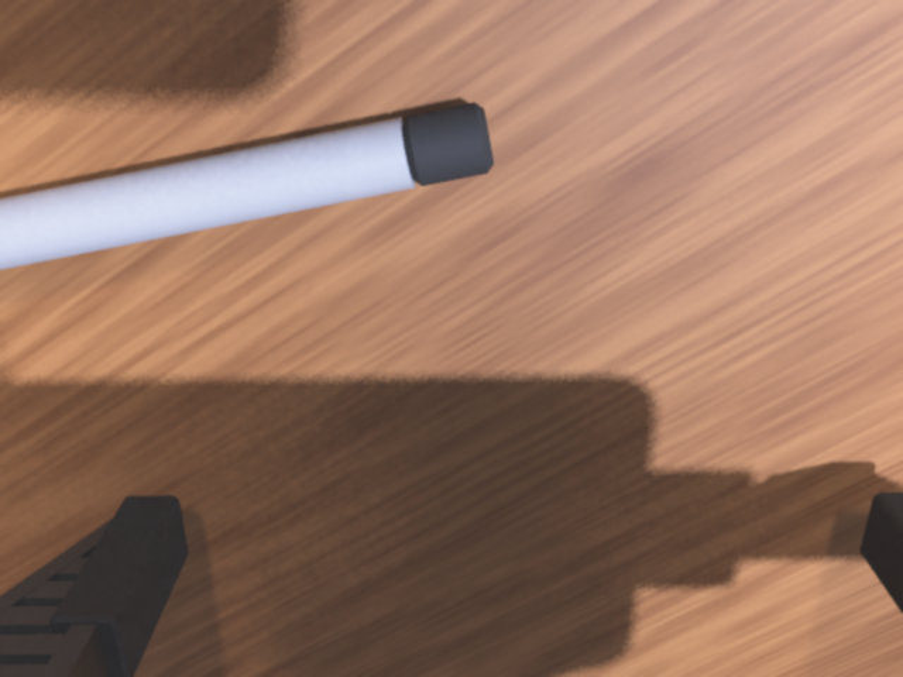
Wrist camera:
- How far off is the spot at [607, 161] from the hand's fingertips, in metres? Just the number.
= 0.054
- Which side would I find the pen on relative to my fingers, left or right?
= left
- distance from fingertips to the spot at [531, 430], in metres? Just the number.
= 0.014
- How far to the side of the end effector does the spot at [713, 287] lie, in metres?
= right 0.026
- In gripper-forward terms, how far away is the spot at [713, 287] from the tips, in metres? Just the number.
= 0.009
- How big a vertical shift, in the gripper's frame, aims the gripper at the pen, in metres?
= up 0.052
